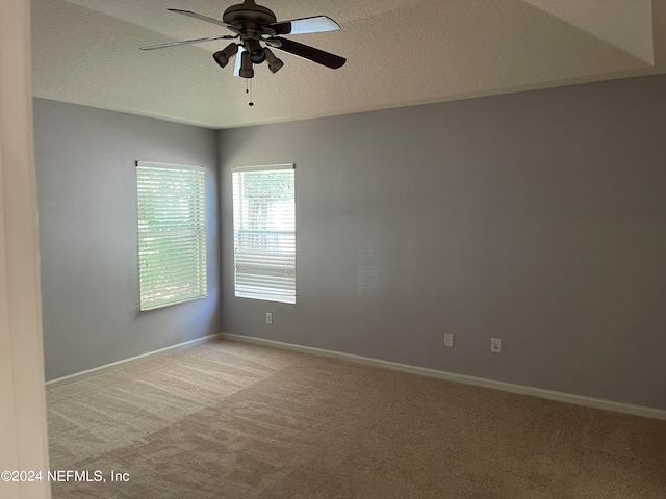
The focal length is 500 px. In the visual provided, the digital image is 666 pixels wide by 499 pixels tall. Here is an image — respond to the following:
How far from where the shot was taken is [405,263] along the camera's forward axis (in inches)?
180

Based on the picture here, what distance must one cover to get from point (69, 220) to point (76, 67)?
1.32 m

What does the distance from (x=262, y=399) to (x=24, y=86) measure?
3.85 m

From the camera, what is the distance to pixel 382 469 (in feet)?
9.66

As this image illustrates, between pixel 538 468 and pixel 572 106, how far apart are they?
259 cm

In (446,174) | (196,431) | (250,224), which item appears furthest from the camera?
(250,224)

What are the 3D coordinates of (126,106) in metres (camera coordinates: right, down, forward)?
(-1.86, -1.29, 4.47)

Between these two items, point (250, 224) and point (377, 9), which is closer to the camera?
point (377, 9)

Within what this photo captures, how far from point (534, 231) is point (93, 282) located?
3.84 metres

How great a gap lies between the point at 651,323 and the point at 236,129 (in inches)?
172

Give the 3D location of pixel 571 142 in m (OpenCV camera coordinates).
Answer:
(1.82, -0.81, 3.78)

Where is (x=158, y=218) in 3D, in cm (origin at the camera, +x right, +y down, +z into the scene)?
(-178, -31, 506)

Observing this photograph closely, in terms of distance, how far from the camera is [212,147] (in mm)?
5672

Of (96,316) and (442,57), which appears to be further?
(96,316)

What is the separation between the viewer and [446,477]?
9.36 feet

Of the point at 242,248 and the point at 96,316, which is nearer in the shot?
the point at 96,316

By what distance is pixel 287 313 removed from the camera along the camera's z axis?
17.7 feet

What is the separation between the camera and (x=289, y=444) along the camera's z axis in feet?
10.7

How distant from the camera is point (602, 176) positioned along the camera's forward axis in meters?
3.68

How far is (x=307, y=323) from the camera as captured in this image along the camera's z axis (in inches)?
207

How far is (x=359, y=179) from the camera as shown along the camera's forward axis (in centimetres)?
479

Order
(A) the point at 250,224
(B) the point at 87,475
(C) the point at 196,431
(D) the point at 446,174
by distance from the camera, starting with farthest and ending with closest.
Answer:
(A) the point at 250,224
(D) the point at 446,174
(C) the point at 196,431
(B) the point at 87,475

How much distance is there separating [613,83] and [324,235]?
2.79m
